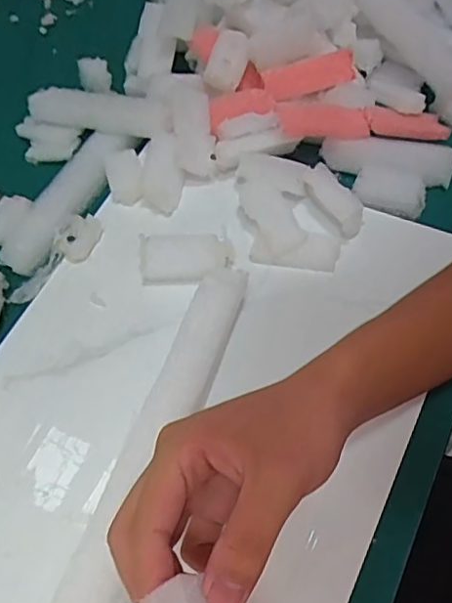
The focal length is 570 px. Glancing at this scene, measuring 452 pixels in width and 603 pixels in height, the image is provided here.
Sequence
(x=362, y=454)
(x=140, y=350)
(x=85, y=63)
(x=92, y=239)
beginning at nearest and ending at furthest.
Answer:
(x=362, y=454), (x=140, y=350), (x=92, y=239), (x=85, y=63)

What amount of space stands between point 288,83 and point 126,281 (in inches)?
8.51

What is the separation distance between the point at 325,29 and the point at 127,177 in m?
0.20

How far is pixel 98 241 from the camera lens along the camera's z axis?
47.4 centimetres

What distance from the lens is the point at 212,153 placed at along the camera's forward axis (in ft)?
1.58

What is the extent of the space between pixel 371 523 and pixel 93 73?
17.66 inches

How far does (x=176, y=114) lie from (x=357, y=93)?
152 mm

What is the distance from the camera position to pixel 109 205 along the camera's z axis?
49.0 cm

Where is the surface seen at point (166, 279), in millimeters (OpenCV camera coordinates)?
(-43, -15, 442)

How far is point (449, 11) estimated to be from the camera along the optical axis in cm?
51.5

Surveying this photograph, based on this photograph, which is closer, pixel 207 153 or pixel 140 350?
pixel 140 350

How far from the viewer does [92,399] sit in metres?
0.41

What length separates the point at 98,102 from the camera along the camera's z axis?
0.52 meters

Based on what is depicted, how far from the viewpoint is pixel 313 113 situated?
1.531 ft

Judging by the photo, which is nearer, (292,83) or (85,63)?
(292,83)

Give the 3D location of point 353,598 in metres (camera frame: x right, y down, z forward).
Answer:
(0.077, 0.180, 0.323)

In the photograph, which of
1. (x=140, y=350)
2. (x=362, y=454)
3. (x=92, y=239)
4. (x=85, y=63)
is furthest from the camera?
(x=85, y=63)

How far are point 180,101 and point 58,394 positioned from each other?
0.25 m

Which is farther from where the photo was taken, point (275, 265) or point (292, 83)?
point (292, 83)

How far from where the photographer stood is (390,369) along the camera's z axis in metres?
0.30

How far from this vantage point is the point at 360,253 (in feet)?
1.43

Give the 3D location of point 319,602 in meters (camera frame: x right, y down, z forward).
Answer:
(0.056, 0.179, 0.321)

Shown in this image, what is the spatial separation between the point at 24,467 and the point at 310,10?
412 millimetres
